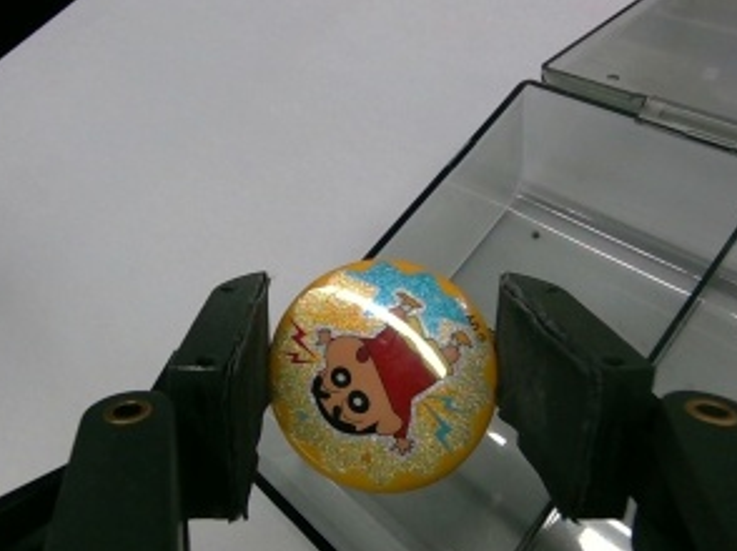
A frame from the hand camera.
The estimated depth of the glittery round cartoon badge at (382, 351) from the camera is 3.5 inches.
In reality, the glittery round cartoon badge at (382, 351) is 1.5 inches wide.
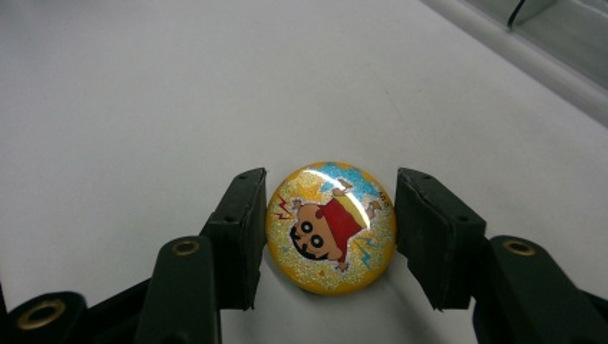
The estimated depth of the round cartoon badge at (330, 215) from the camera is 3.5 inches.
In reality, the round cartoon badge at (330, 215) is 1.5 inches wide.
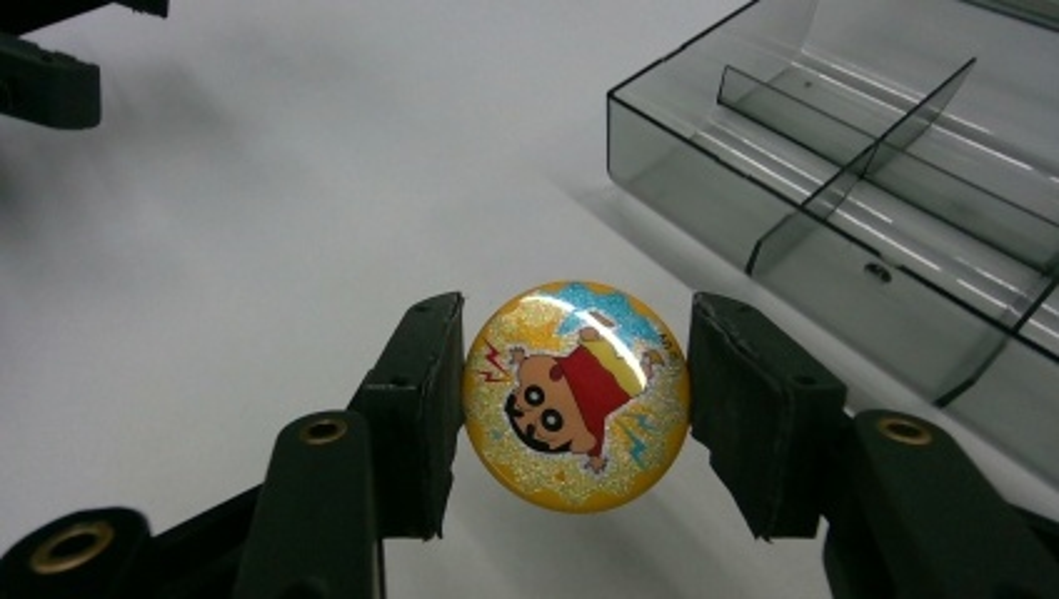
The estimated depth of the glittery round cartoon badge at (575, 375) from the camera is 3.5 inches.
